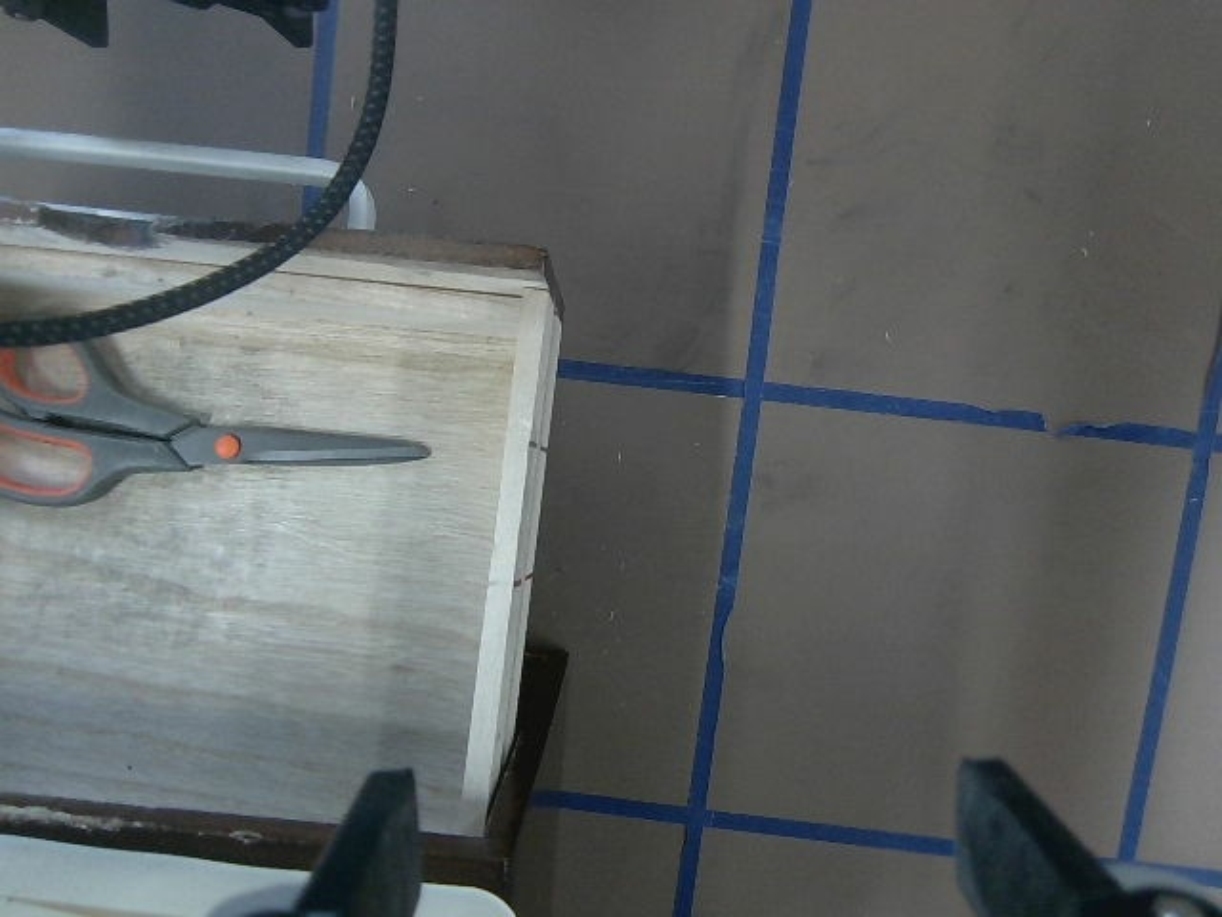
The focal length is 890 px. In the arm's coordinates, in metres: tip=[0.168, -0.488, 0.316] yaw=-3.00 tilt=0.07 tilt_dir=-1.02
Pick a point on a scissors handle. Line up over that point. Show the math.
Scissors handle: at (52, 467)
Going straight down, the gripper lands at: (661, 547)
Offset right in the image ≈ -0.256 m
Offset up in the image ≈ 0.055 m
Image right, in the arm's axes = (cos(yaw), sin(yaw)) = (cos(-3.00), sin(-3.00)) = (-0.990, -0.141)
Image up, in the arm's axes = (-sin(yaw), cos(yaw)) = (0.141, -0.990)
Move = offset right · image right + offset up · image up = -0.256 · (-0.990, -0.141) + 0.055 · (0.141, -0.990) = (0.261, -0.018) m
New position = tip + move = (0.168, -0.488) + (0.261, -0.018) = (0.429, -0.506) m
Length of the move = √(0.261² + (-0.018)²) = 0.262 m
Lined up before moving (within 0.02 m)? 0.262 ≥ 0.02, so no
